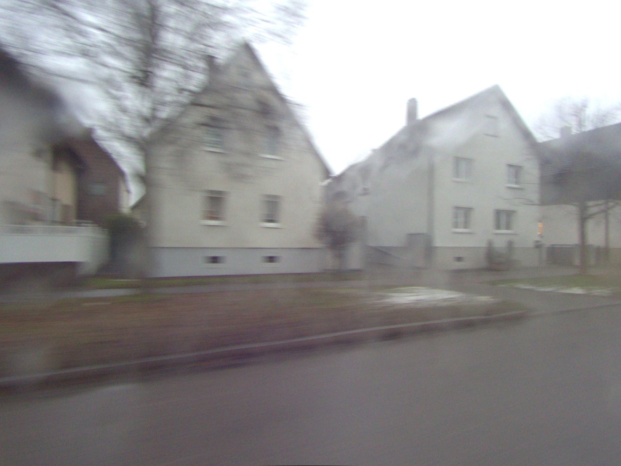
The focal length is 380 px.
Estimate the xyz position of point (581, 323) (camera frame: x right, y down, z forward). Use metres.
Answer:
(4.78, 1.53, 6.72)

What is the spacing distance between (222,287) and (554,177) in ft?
50.6

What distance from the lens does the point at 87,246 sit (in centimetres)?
1379

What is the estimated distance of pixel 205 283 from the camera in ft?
30.1

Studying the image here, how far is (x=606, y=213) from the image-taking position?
89.6 ft

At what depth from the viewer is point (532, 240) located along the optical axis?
77.7 ft

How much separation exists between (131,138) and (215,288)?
3.65 m

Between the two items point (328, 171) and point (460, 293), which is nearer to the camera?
point (460, 293)

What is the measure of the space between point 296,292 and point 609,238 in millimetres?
28943

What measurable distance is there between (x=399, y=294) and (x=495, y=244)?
1567cm

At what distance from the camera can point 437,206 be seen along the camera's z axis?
67.1ft

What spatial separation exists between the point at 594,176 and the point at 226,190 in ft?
47.6

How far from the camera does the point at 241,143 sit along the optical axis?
15731 millimetres

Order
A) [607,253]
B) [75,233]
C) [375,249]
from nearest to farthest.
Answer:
1. [75,233]
2. [375,249]
3. [607,253]

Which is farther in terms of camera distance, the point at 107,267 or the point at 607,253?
the point at 607,253

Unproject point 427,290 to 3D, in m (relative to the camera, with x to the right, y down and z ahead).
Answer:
(2.71, 1.28, 8.84)

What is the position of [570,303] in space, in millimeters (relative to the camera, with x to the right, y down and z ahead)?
(6382, 1666, 9377)

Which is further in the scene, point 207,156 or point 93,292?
point 207,156

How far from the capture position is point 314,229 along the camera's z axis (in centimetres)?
1718

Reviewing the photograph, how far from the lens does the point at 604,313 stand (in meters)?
7.85

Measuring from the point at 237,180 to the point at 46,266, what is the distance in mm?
7166

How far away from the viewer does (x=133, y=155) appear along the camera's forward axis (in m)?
8.25

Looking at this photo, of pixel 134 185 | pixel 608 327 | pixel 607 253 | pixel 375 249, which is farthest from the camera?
pixel 607 253
